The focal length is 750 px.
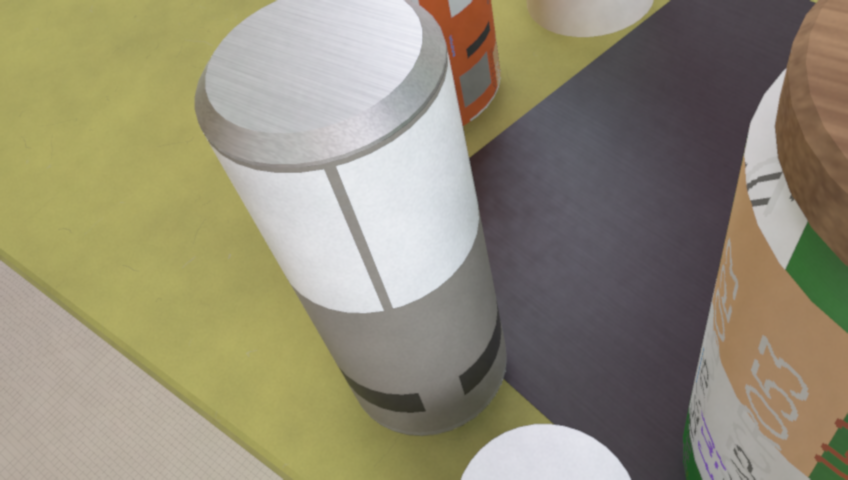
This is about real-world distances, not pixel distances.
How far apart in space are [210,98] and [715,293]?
111 millimetres

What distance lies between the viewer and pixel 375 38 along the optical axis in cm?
15.0

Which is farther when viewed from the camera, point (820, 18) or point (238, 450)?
point (238, 450)

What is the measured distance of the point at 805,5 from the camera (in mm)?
329

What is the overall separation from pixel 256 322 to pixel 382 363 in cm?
9.6

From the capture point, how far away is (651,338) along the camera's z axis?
0.247 m

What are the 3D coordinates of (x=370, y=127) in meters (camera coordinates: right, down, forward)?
(-0.010, -0.021, 0.138)

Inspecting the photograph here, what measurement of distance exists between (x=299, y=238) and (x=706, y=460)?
0.367 feet

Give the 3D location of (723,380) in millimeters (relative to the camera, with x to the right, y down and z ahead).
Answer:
(61, 29, 154)

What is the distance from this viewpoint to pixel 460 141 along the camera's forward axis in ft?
0.540

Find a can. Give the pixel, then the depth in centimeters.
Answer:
(364, 198), 14.8 centimeters

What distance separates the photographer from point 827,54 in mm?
109

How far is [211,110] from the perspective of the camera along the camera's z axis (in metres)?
0.147

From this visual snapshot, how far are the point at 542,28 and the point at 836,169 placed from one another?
27.0 centimetres

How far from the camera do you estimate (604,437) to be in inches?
9.04

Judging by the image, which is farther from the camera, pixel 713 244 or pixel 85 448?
pixel 85 448

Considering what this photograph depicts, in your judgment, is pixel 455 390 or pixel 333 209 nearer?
pixel 333 209

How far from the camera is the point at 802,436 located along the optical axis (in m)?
0.130
